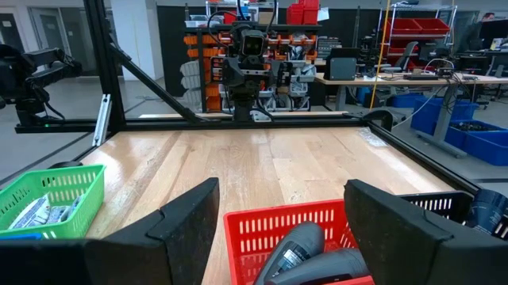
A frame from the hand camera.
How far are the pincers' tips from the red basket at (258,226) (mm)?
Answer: approx 202 millimeters
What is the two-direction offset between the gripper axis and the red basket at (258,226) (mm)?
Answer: left by 7 millimeters / down by 138 millimeters
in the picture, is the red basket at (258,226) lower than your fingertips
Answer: yes
